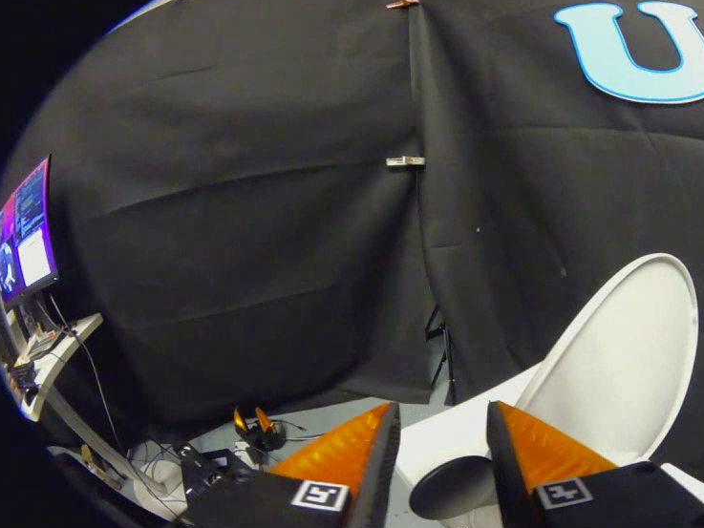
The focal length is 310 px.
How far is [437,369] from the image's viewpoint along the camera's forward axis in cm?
114.7

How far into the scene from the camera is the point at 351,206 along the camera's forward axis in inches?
34.56

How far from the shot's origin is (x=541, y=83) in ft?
1.631

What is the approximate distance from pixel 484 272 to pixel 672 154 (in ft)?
2.168

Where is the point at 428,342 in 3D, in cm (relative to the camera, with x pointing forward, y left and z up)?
(115.5, -28.8, -35.0)

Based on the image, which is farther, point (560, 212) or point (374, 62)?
point (374, 62)

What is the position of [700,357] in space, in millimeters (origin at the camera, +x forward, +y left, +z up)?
(267, -608, -192)

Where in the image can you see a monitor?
[23, 233]

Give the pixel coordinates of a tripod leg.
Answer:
[448, 349]

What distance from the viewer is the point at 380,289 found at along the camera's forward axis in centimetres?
100.6

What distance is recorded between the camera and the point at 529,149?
0.595m

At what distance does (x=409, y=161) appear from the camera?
2.884ft

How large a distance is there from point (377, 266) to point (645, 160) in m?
0.784

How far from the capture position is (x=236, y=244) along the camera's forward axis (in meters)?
0.784

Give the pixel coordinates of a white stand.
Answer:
(61, 357)

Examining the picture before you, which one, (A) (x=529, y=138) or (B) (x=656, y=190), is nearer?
(B) (x=656, y=190)

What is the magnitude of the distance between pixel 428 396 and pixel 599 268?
0.880 meters

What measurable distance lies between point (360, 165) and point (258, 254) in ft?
1.278

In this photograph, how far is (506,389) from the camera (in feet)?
1.094

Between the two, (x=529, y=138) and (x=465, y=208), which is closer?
(x=529, y=138)

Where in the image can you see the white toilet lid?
(620,357)
